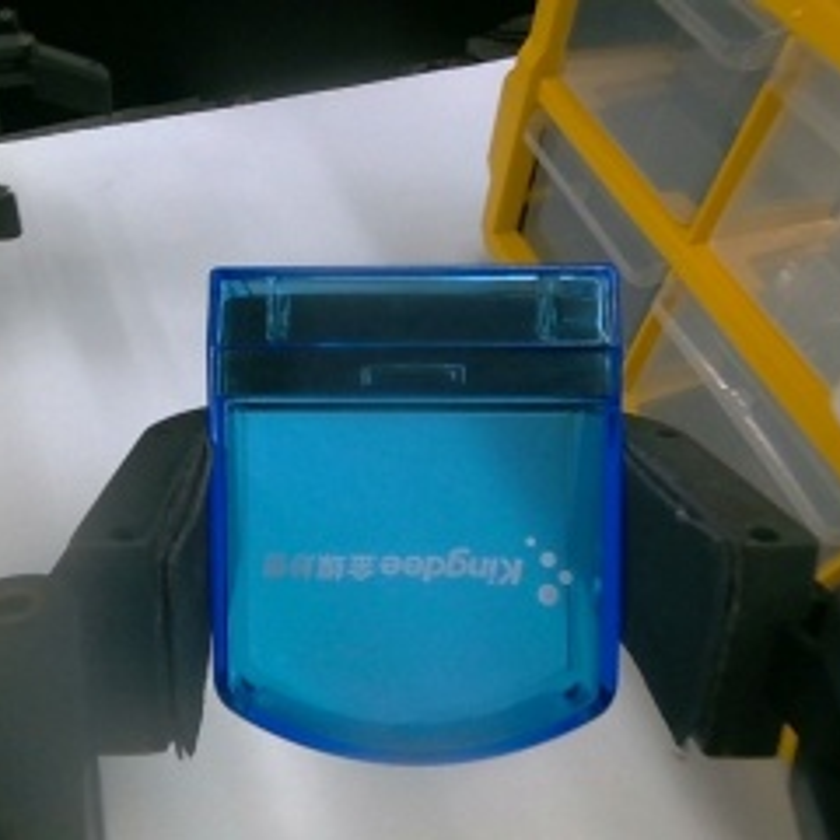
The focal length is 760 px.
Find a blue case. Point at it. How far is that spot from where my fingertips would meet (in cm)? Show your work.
Where the fingertips would meet: at (398, 463), depth ≈ 11.2 cm
Blue case: at (418, 383), depth ≈ 8.2 cm
Ahead = object depth − fingertip depth = 8.2 − 11.2 = -3.0 cm
Right of the fingertips ≈ 0.0 cm
Down from the fingertips ≈ -1.0 cm
Distance = √(ahead² + right² + down²) = √((-3.0)² + 0.0² + (-1.0)²) = 3.2 cm
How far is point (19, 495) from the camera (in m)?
0.360
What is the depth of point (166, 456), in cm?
8.6
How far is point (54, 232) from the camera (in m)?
0.464
